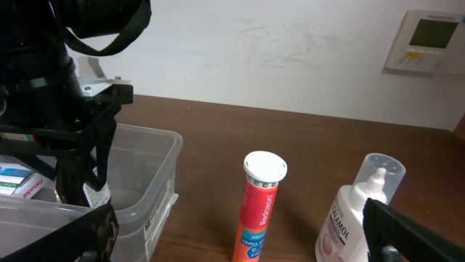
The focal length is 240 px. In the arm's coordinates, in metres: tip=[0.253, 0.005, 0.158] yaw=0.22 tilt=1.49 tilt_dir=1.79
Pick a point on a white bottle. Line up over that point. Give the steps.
White bottle: at (341, 247)
Where the gripper would land: below the picture
Offset right in the picture ≈ 0.115 m
Offset up in the picture ≈ 0.073 m
Picture right, in the arm's axes = (cos(yaw), sin(yaw)) = (cos(0.22), sin(0.22)) = (0.976, 0.218)
Picture up, in the arm's axes = (-sin(yaw), cos(yaw)) = (-0.218, 0.976)
Move = offset right · picture right + offset up · picture up = 0.115 · (0.976, 0.218) + 0.073 · (-0.218, 0.976) = (0.096, 0.096) m
Goal = tip + move = (0.253, 0.005) + (0.096, 0.096) = (0.349, 0.101) m
Distance to move = √(0.096² + 0.096²) = 0.136 m
Lined up before the move (within 0.02 m)? 0.136 ≥ 0.02, so no
